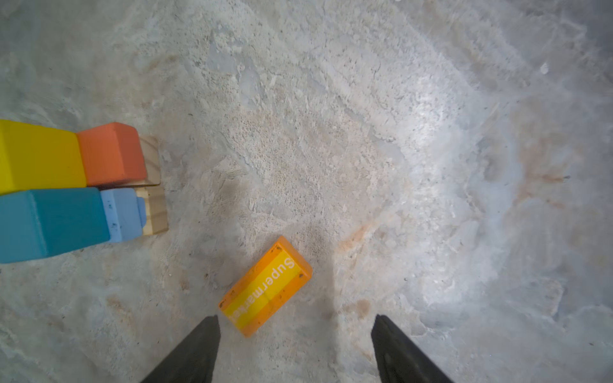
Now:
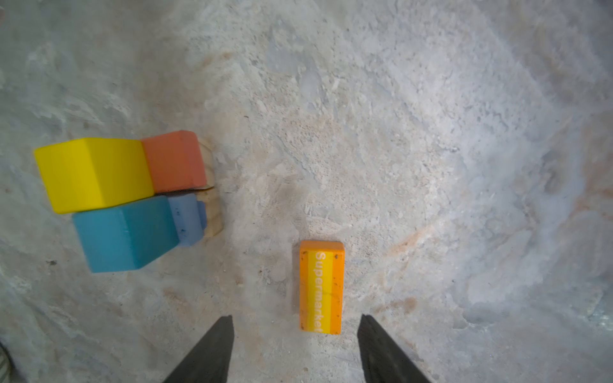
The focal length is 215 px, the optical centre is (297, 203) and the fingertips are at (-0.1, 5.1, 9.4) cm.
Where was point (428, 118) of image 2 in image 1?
[362, 109]
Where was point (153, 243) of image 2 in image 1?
[72, 234]
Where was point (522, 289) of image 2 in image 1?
[478, 287]
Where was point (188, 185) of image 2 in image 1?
[122, 177]
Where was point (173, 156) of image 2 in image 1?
[107, 147]
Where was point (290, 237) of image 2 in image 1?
[236, 236]
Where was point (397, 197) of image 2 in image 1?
[339, 190]
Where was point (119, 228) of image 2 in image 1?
[28, 213]
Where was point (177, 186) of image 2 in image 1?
[110, 178]
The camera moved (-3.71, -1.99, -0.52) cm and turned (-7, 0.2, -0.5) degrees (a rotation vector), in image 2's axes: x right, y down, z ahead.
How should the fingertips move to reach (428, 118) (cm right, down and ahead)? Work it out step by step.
In image 1: (362, 109)
Lens distortion: small
With the camera's turn undone = (362, 109) rotated by (7, -0.2, 0.5) degrees = (366, 77)
Shift in x = 366 − 428 = -62 px
Pixels from centre = 366 − 297 = 69 px
Depth = (focal length × move right − pixels from centre × move ahead) ÷ shift = (215 × (-3.71) − 69 × (-0.52)) ÷ (-62) = (-797.65 − (-35.88)) ÷ (-62) = -761.77 ÷ (-62) = 12.3 cm
Right of the camera ≈ 7.6 cm
Down from the camera ≈ -4.6 cm
From the fingertips = (right, down, depth) − fingertips = (7.6, -4.6, 12.3) − (-0.1, 5.1, 9.4) = (7.7, -9.7, 2.9) cm
Between the fingers? no
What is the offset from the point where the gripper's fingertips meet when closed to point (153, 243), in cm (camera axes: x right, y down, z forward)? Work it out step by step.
In image 1: (72, 234)
Lens distortion: small
With the camera's turn undone = (72, 234) rotated by (7, -0.2, 0.5) degrees = (72, 206)
Shift in x = 72 − 153 = -81 px
Pixels from centre = 72 − 297 = -225 px
Depth = (focal length × move right − pixels from centre × move ahead) ÷ shift = (215 × (-3.71) − (-225) × (-0.52)) ÷ (-81) = (-797.65 − 117) ÷ (-81) = -914.65 ÷ (-81) = 11.3 cm
Right of the camera ≈ -7.6 cm
Down from the camera ≈ 1.9 cm
From the fingertips = (right, down, depth) − fingertips = (-7.6, 1.9, 11.3) − (-0.1, 5.1, 9.4) = (-7.5, -3.2, 1.9) cm
Between the fingers? no
